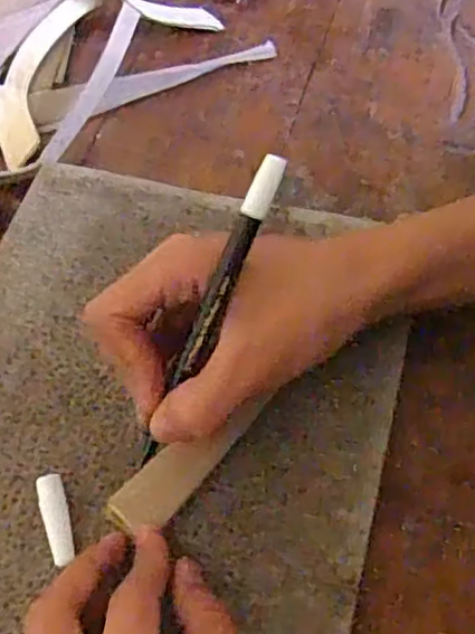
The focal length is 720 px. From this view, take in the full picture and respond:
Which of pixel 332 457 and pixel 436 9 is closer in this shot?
pixel 332 457

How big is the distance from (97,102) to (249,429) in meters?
0.241

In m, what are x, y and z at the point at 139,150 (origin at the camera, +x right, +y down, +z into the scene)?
(-0.060, -0.102, 0.432)

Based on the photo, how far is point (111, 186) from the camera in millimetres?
398

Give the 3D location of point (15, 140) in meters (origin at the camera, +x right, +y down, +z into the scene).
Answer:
(-0.136, -0.108, 0.430)

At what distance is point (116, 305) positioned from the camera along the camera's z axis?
27.8cm

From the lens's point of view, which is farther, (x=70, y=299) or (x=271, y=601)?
(x=70, y=299)

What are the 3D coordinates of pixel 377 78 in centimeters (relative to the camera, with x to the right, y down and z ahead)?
(8.9, -15.1, 44.6)

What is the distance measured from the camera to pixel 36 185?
0.404 metres

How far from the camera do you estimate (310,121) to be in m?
0.434

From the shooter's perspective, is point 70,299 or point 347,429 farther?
point 70,299

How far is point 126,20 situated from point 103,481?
0.970 ft

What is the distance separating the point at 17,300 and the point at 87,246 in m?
0.046

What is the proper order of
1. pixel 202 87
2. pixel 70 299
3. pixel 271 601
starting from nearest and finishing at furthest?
pixel 271 601 < pixel 70 299 < pixel 202 87

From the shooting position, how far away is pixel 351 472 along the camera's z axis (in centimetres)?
31.5

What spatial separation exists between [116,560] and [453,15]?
1.309 ft

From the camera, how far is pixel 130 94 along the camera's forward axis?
17.69 inches

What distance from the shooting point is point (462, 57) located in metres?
0.450

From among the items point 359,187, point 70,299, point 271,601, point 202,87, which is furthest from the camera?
point 202,87

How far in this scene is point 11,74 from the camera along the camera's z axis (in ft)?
1.486

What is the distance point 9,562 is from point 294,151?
266 millimetres

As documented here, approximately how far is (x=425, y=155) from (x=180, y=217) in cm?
14.9

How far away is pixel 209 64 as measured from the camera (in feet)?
1.498
